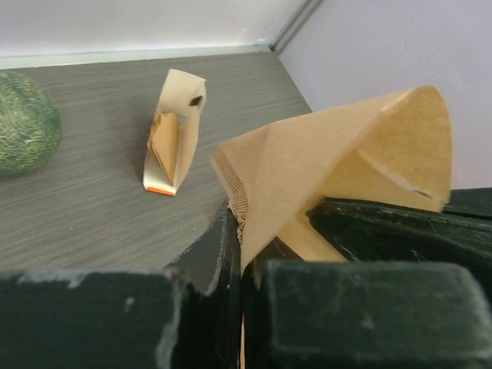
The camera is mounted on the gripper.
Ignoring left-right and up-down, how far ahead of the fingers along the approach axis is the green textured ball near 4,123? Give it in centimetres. 19.6 centimetres
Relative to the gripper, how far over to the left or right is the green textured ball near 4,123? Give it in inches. left by 10.0 inches
